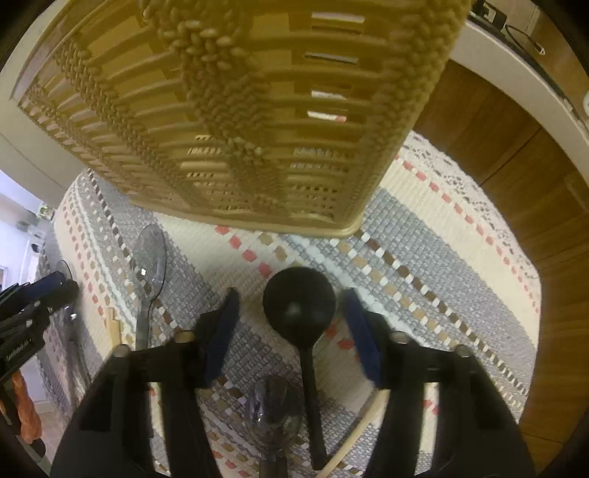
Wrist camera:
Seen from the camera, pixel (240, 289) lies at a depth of 5.1 inches.
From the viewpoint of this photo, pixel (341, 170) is 2.9 inches away.
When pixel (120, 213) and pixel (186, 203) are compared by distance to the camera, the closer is pixel (186, 203).
